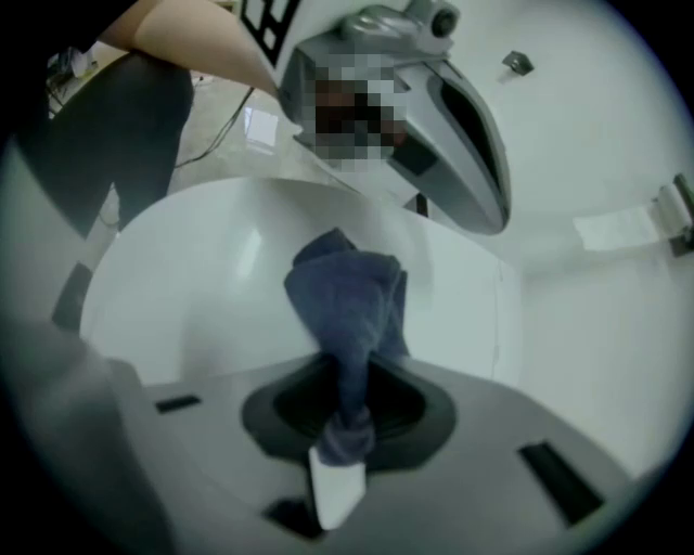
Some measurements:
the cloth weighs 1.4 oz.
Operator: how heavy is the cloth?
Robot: 1.4 oz
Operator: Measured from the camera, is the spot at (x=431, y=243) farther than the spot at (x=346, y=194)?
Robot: Yes
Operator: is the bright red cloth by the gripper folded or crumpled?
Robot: the cloth there is actually dark blue, not red, and it looks crumpled.
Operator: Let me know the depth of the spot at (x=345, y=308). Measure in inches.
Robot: 4.0
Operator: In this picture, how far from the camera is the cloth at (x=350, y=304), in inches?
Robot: 4.1
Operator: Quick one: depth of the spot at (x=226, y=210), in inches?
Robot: 3.7
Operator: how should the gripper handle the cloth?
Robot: pinch a thick fold firmly and lift it slowly so it doesn't slip or snag.
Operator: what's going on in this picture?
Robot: a fisheye view shows a bunched-up dark blue cloth at the gripper in front of a smooth white surface, with another grey device above and part of a person at the upper left.
